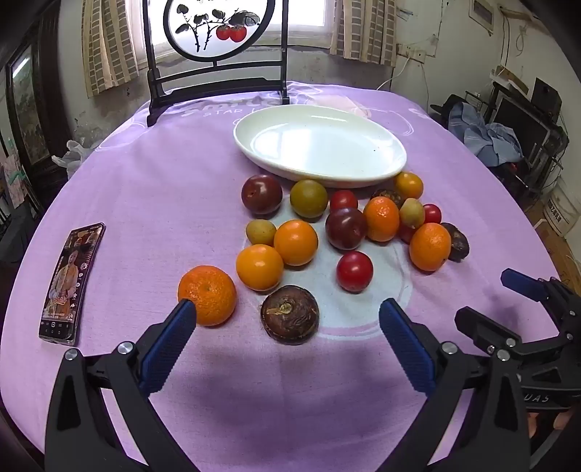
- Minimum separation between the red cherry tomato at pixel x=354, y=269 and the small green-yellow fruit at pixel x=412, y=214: 5.4 cm
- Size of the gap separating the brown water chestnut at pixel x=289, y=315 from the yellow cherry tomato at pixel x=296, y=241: 2.0 cm
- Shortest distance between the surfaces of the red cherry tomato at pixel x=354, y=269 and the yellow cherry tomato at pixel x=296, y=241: 2.0 cm
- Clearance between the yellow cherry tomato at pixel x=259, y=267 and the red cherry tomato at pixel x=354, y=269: 4.3 cm
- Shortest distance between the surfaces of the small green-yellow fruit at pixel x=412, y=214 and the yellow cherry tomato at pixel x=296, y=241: 8.4 cm
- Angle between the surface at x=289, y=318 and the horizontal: 12 deg
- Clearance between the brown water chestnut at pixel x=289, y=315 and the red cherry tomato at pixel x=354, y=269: 2.9 cm
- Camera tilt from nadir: 39 deg
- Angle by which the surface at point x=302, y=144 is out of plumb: 88 deg
